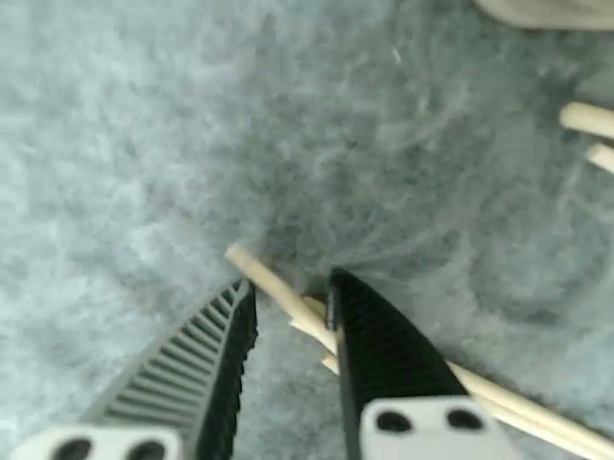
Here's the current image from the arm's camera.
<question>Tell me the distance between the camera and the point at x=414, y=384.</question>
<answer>8.3cm.</answer>
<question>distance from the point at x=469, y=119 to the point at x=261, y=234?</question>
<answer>5.8cm.</answer>
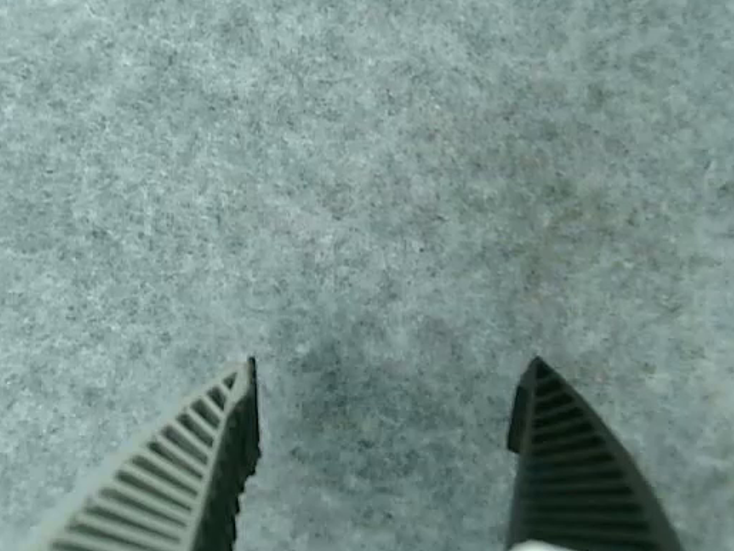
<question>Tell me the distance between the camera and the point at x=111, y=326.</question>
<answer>14.7cm.</answer>
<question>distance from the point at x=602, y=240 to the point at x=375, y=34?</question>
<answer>7.8cm.</answer>
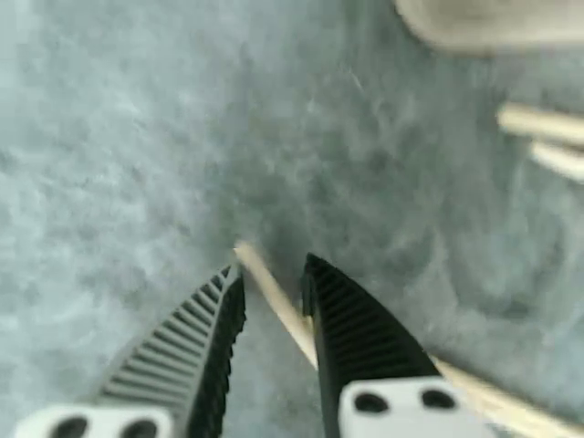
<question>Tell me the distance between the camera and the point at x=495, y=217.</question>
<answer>12.2cm.</answer>
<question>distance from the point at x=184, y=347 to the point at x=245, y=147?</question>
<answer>5.3cm.</answer>
